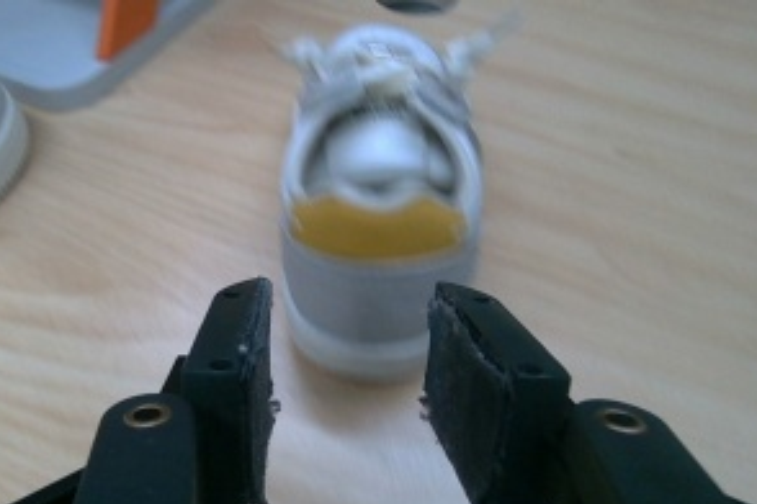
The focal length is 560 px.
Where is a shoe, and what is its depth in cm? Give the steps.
Location: (384, 186)
Edges: (282, 198), (480, 208)
Size in pixels = sqrt((480 - 282)**2 + (208 - 198)**2) = 198 px
Real size ~ 5.5 cm
Distance from the camera = focal length * real size / size in pixels = 560 * 5.5 / 198 = 15.6 cm
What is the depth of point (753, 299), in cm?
20.2
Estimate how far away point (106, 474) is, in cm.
6.1
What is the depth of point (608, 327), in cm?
19.5
